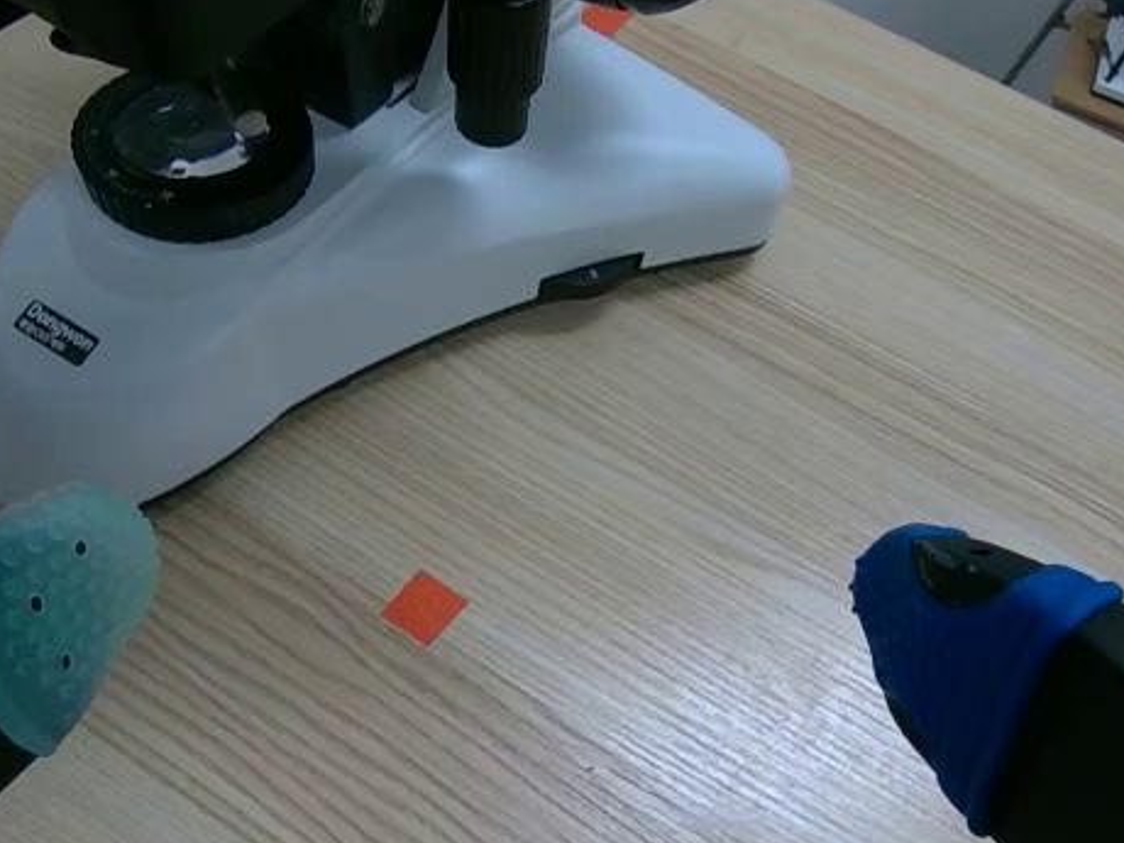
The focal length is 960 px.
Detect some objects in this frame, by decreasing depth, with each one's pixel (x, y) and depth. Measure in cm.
1. orange square sticker: [604, 20]; 45.4 cm
2. orange square sticker: [423, 607]; 29.9 cm

